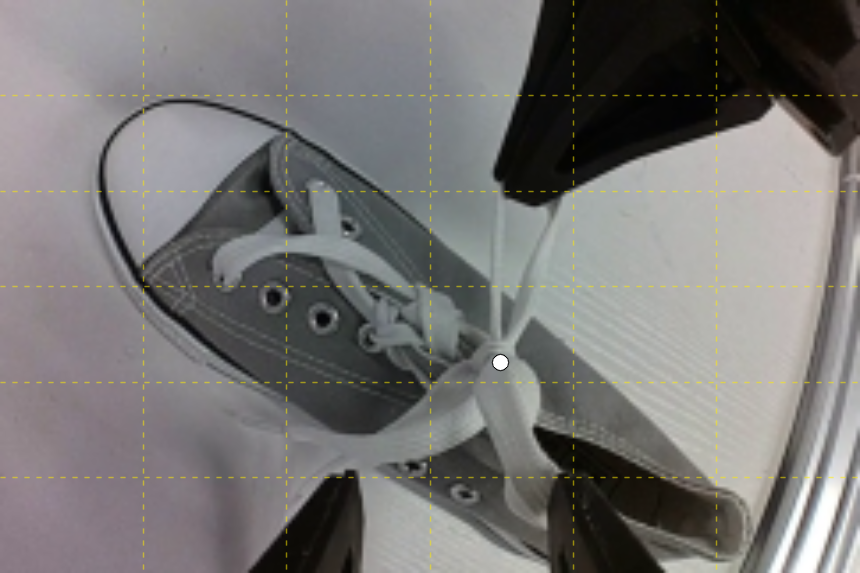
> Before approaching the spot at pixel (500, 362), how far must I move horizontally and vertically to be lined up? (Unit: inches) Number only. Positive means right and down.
+0.3, -0.4
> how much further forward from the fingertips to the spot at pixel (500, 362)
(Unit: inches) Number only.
1.2
